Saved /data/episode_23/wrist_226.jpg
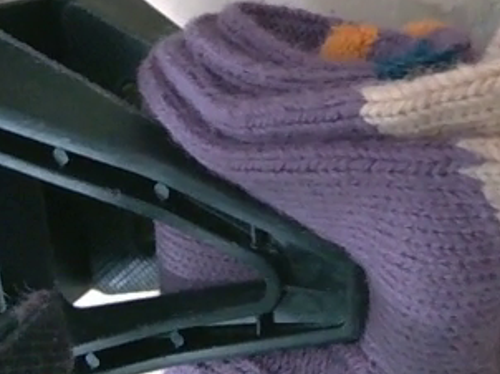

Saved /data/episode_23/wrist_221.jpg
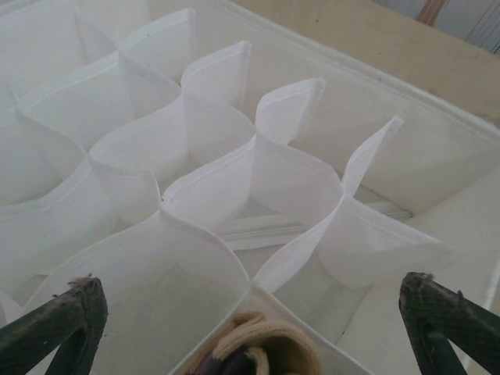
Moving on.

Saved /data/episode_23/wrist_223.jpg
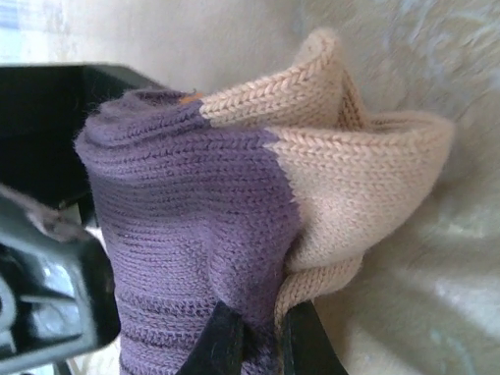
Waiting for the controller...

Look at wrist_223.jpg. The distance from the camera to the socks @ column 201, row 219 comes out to 3 inches.
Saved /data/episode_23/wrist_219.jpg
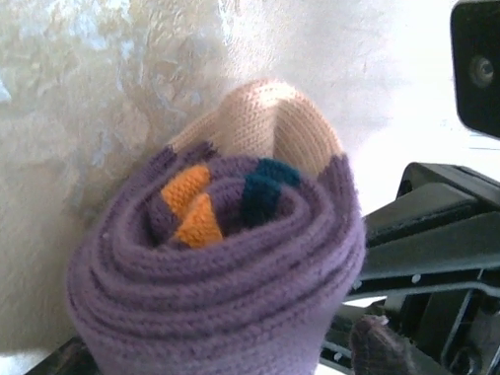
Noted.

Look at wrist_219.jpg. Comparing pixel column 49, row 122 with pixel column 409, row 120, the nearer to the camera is pixel column 49, row 122.
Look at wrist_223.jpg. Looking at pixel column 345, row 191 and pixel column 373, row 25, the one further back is pixel column 373, row 25.
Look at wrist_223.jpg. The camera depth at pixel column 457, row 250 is 3 inches.
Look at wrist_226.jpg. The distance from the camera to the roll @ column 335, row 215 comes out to 3 inches.
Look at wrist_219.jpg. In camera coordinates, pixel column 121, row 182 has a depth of 4 inches.
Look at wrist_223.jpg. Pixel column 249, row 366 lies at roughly 3 inches from the camera.
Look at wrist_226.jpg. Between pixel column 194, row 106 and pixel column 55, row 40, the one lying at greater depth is pixel column 55, row 40.
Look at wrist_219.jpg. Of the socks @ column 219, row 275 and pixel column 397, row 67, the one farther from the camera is pixel column 397, row 67.
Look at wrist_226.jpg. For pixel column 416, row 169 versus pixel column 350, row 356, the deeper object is pixel column 350, row 356.
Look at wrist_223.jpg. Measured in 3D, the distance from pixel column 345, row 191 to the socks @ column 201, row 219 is 1 inch.
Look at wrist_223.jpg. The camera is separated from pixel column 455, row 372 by 3 inches.
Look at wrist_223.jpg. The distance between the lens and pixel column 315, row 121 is 3 inches.
